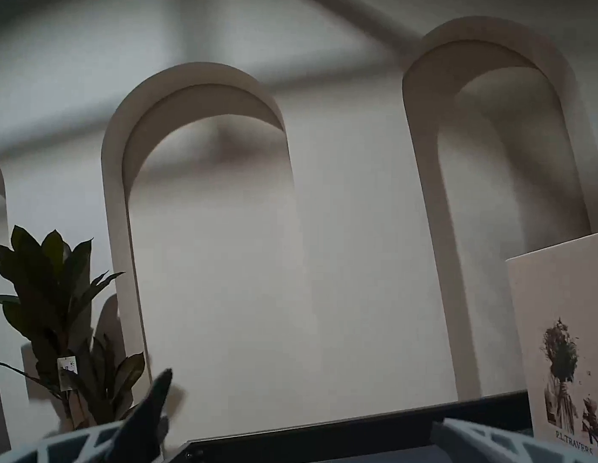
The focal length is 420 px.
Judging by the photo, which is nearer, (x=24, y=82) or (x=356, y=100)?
(x=356, y=100)

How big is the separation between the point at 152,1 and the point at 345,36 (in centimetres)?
90.3

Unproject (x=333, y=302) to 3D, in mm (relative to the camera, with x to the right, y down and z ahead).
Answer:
(135, 266, 1591)

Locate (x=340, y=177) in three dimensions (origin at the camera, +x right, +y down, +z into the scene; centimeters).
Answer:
(16.3, -22.1, 169.1)

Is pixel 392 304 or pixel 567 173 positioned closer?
pixel 392 304

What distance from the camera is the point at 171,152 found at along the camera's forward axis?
1.977 metres

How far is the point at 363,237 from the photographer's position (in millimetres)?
1634

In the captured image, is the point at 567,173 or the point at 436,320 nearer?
the point at 436,320

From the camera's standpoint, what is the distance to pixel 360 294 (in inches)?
62.58

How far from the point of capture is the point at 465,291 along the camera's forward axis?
1751 millimetres

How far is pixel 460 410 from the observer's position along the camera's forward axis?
20.74 inches

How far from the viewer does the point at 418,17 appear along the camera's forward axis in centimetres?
181.4

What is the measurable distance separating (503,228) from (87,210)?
5.879 feet

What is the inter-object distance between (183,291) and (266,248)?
0.425 metres

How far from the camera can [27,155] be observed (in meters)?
1.814

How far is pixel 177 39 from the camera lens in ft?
6.139

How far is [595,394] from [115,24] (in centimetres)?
223.9

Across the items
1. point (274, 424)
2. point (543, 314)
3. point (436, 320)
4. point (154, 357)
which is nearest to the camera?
point (543, 314)

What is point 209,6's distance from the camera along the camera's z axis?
1.894 metres

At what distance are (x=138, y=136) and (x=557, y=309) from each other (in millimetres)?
2018

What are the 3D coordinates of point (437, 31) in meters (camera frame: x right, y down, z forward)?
(0.596, -0.879, 1.831)

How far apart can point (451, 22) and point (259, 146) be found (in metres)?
0.991

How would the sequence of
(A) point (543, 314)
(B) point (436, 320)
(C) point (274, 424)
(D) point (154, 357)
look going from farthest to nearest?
(D) point (154, 357) → (C) point (274, 424) → (B) point (436, 320) → (A) point (543, 314)
